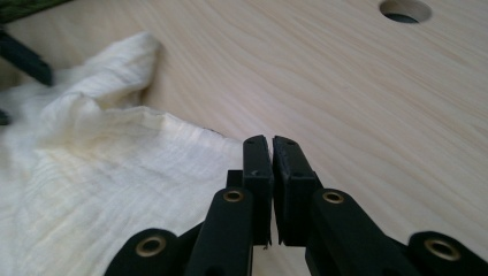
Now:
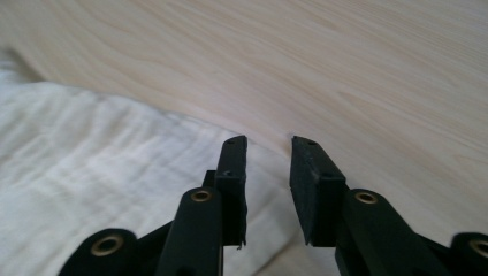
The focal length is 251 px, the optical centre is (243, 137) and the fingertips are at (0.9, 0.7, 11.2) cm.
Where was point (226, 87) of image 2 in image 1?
[358, 103]
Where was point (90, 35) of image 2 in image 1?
[224, 36]
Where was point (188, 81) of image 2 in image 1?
[321, 91]
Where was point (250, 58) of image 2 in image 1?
[379, 79]
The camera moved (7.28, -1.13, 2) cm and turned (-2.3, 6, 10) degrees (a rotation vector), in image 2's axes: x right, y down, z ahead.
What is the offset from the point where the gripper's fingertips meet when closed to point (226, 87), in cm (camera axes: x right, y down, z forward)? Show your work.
Same point in image 1: (358, 103)
Lens distortion: small
With the camera's turn undone = (358, 103) rotated by (2.3, -6, -10) degrees = (320, 78)
Parallax in x = 320 - 226 = 94 px
Pixels from centre = 320 - 243 = 77 px
Depth = (focal length · move right - pixels from centre · move ahead) / parallax = (251 · 7.28 - 77 · 2) / 94 = (1827.28 - 154) / 94 = 1673.28 / 94 = 17.8 cm
Right of the camera = (x - centre x) · depth / focal length = (226 - 243) · 17.8 / 251 = -1.2 cm
Down from the camera = (y - centre y) · depth / focal length = (87 - 137) · 17.8 / 251 = -3.5 cm
Offset = (right, down, depth) - fingertips = (-1.2, -3.5, 17.8) - (0.9, 0.7, 11.2) = (-2.1, -4.2, 6.6) cm
Between the fingers? no
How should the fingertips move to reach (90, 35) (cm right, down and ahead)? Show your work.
Same point in image 1: (224, 36)
Lens distortion: small
With the camera's turn undone = (224, 36) rotated by (2.3, -6, -10) degrees = (178, 30)
Parallax in x = 178 - 90 = 88 px
Pixels from centre = 178 - 243 = -65 px
Depth = (focal length · move right - pixels from centre · move ahead) / parallax = (251 · 7.28 - (-65) · 2) / 88 = (1827.28 - (-130)) / 88 = 1957.28 / 88 = 22.2 cm
Right of the camera ≈ -13.7 cm
Down from the camera ≈ -9.2 cm
Offset = (right, down, depth) - fingertips = (-13.7, -9.2, 22.2) - (0.9, 0.7, 11.2) = (-14.6, -9.9, 11.0) cm
Between the fingers? no
